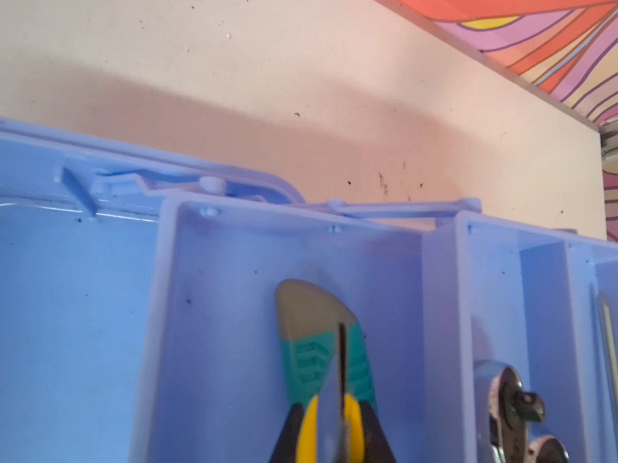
(1) How far away does the point at x=220, y=93 sit from the point where this was shot in mm? Digits only.
Solution: 218
(2) The point at x=360, y=149 farther than the point at x=219, y=203 by in mm? Digits only.
Solution: 145
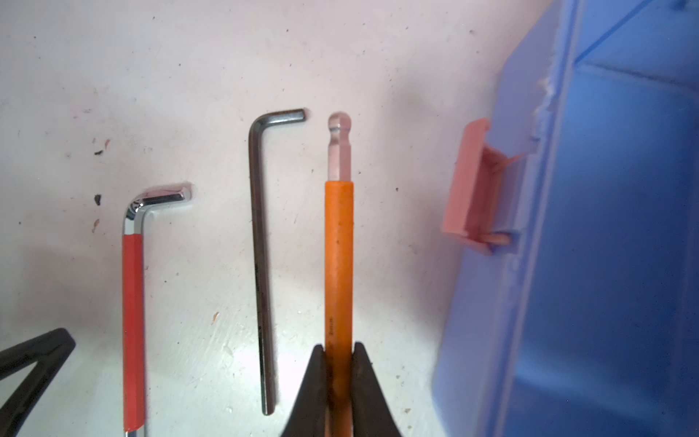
(3) How far away does the point at x=88, y=136 sit from the point where this was shot in mm? Digits only.
Solution: 206
(4) The point at x=283, y=31 farther than the point at x=572, y=405 by in mm? Digits only.
Solution: 48
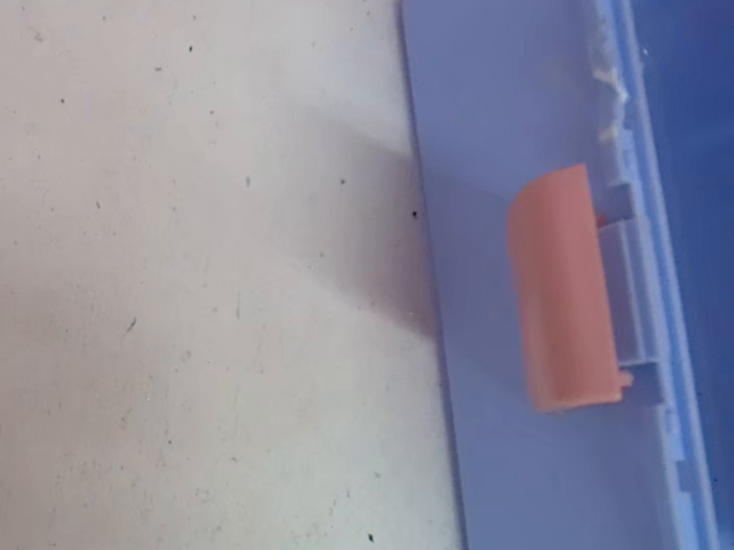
(5) How far away does the point at x=555, y=217 sit from the point where this was shot in mm? Digits only.
Solution: 177
